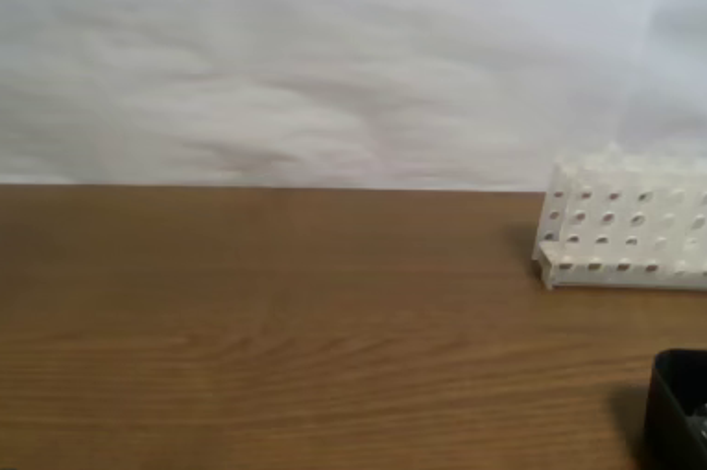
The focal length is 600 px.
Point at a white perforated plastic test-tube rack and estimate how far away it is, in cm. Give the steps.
Pixel: (656, 222)
Edge pixels: (674, 288), (678, 160)
Size in the image = sqrt((678 - 674)**2 + (288 - 160)**2) = 128 px
Physical size ~ 10.0 cm
Depth = focal length * physical size / size in the image = 600 * 10.0 / 128 = 46.9 cm
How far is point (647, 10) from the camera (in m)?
0.54
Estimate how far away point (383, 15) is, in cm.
54.1
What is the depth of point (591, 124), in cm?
59.1
